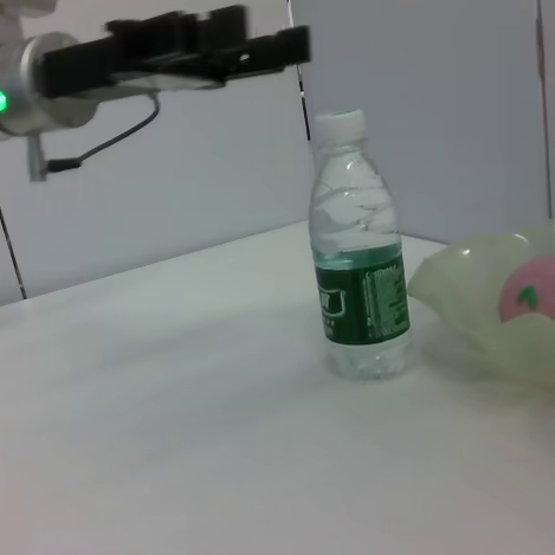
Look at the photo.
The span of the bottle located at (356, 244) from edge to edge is 5.7 cm.
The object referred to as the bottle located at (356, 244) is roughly 17.7 cm long.
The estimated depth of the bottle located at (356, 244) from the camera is 45.9 cm.
